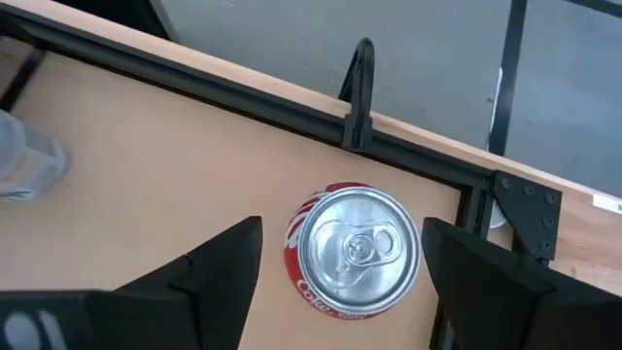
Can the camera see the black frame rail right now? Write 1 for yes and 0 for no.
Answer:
1
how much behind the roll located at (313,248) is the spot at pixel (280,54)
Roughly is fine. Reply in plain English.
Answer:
I don't see any roll in this image.
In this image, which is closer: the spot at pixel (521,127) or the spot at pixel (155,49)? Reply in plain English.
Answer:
The spot at pixel (155,49), it seems.
